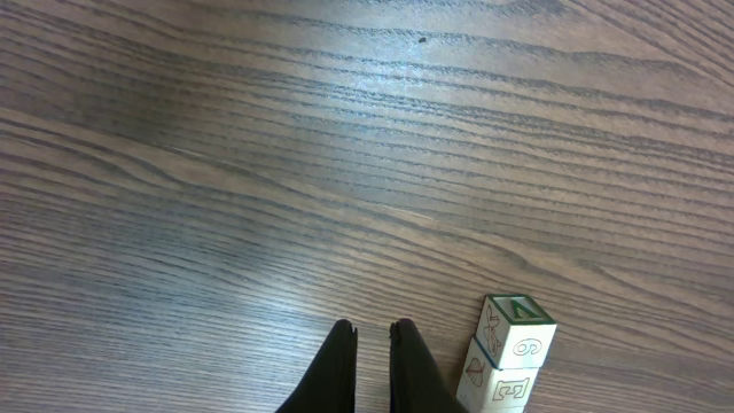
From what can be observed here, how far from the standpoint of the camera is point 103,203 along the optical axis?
6.60 inches

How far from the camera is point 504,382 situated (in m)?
0.214

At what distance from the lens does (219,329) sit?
7.93 inches

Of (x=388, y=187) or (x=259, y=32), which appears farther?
(x=388, y=187)

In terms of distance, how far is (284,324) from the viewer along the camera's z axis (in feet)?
0.680

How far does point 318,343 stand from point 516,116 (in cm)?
16.6

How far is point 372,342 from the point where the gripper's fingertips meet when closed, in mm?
136

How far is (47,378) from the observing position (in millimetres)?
192

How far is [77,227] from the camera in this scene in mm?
169

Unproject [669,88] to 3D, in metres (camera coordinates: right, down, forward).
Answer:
(0.163, -0.065, 0.201)

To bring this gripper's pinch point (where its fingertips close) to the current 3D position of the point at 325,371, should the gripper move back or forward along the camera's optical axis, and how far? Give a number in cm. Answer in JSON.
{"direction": "back", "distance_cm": 2.8}

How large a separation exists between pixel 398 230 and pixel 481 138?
64 mm

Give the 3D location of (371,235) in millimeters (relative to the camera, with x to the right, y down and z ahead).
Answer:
(1, 15, 198)

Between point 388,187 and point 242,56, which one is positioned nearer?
point 242,56

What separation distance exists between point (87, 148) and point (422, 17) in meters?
0.157

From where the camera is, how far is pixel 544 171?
204 millimetres

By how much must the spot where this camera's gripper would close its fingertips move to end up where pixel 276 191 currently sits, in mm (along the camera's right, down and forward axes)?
(-43, -42, 85)

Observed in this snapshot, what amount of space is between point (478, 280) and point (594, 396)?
0.518 ft

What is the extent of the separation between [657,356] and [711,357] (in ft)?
0.174

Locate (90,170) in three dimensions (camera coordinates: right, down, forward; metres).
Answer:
(-0.122, -0.016, 0.162)

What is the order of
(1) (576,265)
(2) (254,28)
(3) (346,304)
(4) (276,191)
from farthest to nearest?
1. (1) (576,265)
2. (3) (346,304)
3. (4) (276,191)
4. (2) (254,28)

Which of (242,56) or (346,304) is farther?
(346,304)

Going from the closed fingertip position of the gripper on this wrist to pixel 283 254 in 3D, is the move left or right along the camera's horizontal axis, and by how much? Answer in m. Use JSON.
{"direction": "left", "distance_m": 0.043}

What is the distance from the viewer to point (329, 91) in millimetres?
169

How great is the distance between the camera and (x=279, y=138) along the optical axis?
0.172 m

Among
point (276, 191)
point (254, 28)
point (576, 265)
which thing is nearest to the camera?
point (254, 28)

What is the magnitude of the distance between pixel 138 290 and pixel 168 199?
0.053 m
